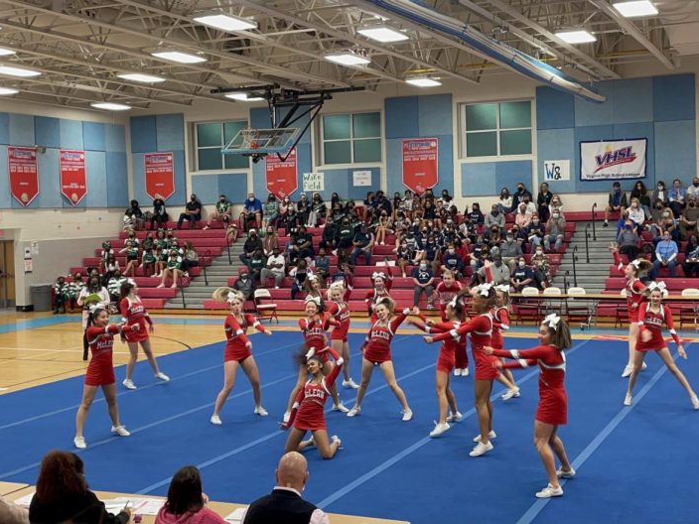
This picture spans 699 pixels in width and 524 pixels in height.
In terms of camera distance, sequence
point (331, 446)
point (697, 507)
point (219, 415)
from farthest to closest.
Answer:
1. point (219, 415)
2. point (331, 446)
3. point (697, 507)

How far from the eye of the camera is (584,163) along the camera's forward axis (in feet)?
95.4

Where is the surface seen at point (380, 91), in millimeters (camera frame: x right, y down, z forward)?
(1184, -6424, 32197)

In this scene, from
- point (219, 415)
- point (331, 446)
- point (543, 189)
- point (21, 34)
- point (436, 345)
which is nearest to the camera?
point (331, 446)

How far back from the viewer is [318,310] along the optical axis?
1240 cm

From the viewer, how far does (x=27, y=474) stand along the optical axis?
392 inches

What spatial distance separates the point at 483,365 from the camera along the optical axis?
10.0 m

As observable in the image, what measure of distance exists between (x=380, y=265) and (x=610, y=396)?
14.7m

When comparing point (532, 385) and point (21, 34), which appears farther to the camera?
point (21, 34)

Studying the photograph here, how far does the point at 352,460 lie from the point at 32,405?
254 inches

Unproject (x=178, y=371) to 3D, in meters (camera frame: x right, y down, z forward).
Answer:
(-3.33, 2.14, 16.76)

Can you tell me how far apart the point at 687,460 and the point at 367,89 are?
2370 cm

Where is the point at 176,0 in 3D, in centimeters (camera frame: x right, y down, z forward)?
(-383, -579, 1906)

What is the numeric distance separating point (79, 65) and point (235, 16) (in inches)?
369

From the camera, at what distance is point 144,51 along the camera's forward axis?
2302 cm

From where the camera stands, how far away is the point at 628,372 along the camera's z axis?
14.6m

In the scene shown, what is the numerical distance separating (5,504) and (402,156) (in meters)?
27.2

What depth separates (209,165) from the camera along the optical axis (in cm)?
3571

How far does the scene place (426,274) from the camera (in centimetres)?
2506

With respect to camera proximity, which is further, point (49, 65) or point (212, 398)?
point (49, 65)

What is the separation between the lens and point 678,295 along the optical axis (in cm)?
2030

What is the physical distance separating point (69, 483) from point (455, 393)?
30.3ft

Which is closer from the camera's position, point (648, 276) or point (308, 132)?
point (648, 276)
